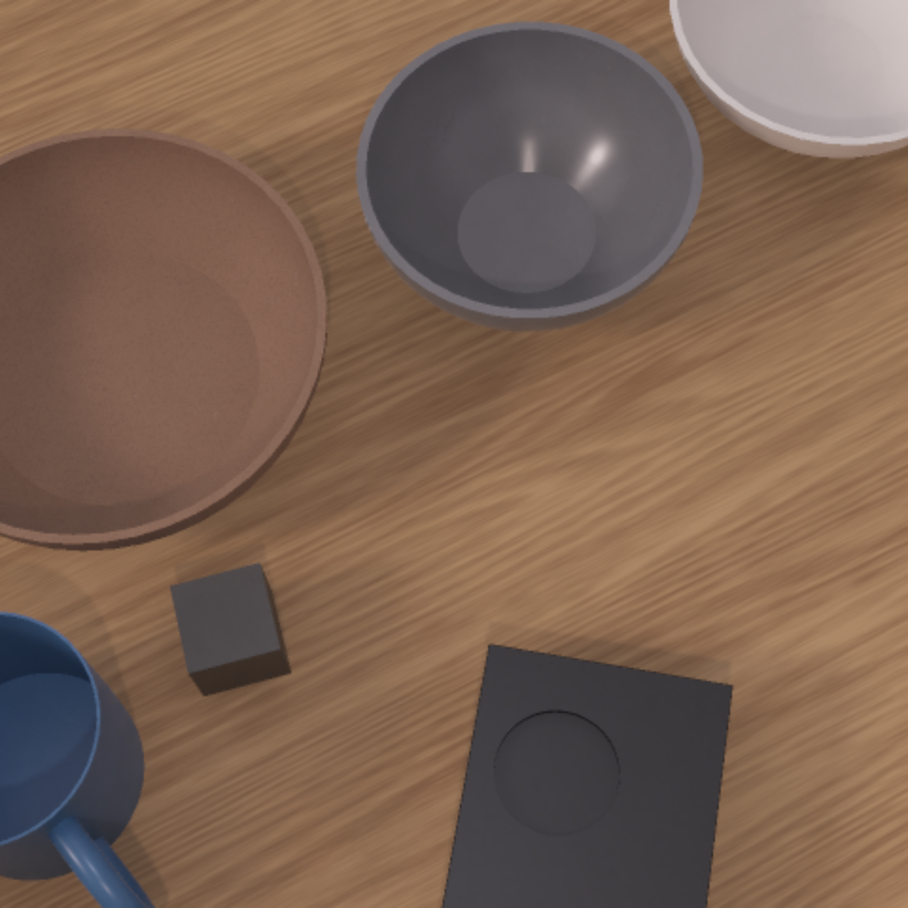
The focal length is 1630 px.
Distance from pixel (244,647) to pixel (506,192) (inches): 8.5
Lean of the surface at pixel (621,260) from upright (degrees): 47
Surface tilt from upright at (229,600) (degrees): 90
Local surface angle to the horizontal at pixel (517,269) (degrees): 0
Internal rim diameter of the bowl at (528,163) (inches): 4.7
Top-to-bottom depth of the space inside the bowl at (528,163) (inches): 1.9
